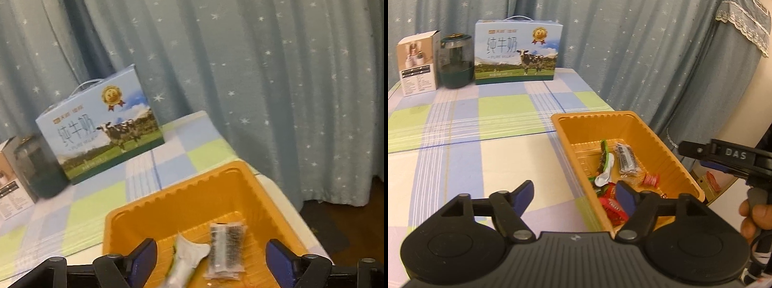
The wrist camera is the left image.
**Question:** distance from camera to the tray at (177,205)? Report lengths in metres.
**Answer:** 0.375 m

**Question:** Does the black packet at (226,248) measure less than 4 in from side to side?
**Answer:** yes

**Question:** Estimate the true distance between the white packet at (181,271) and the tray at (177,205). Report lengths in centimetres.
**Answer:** 10.4 cm

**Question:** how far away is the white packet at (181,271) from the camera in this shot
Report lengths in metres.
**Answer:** 0.304 m

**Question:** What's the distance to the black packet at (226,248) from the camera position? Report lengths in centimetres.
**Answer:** 31.1 cm

